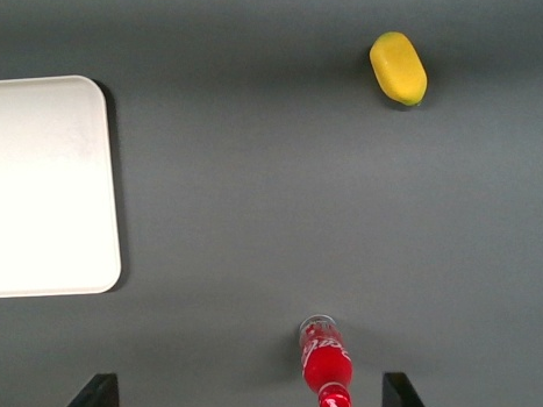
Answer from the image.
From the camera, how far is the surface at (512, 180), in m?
0.547 m
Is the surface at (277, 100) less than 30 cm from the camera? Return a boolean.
False
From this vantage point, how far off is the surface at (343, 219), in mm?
555 mm
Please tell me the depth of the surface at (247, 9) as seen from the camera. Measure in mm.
544 mm
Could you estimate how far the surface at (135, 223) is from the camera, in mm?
561 mm
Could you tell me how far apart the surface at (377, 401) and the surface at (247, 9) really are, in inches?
20.3 in
